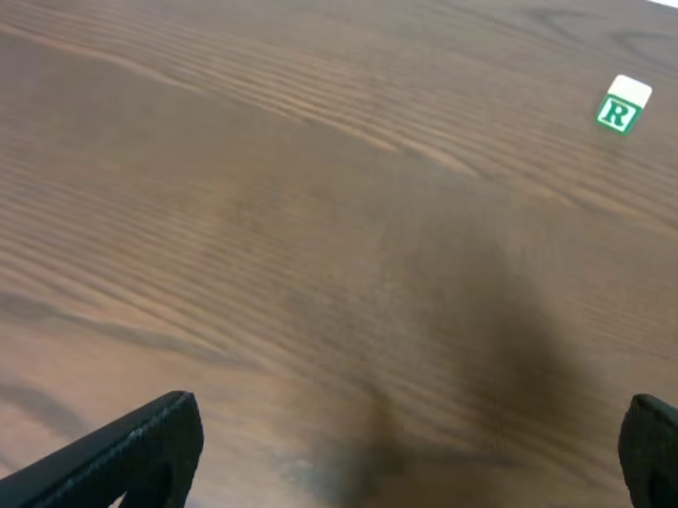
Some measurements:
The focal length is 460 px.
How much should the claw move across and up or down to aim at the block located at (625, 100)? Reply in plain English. 17.1 centimeters to the right and 2.3 centimeters up to line up with the block located at (625, 100).
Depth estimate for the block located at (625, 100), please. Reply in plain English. It's about 36.0 centimeters away.
